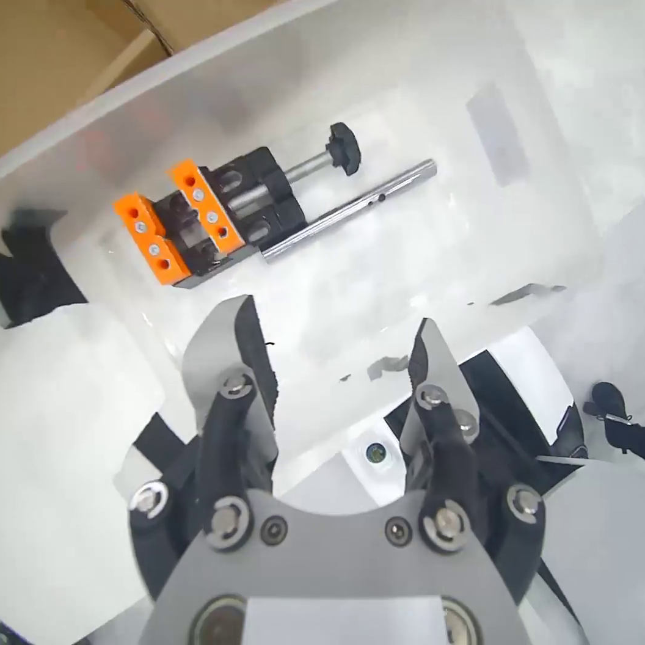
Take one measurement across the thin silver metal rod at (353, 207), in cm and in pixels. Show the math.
Physical size ≈ 15.5 cm
Edge pixels: (263, 255), (436, 164)
Apparent size = √((436 − 263)² + (255 − 164)²) = 195 px
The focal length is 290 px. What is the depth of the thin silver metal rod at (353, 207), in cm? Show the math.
Distance from the camera = focal length × physical size ÷ apparent size = 290 × 15.5 ÷ 195 = 23.1 cm
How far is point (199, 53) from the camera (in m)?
0.126
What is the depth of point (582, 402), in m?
1.138
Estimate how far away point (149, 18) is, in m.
0.146
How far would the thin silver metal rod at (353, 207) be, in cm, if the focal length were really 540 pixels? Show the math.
Distance from the camera = focal length × physical size ÷ apparent size = 540 × 15.5 ÷ 195 = 42.9 cm
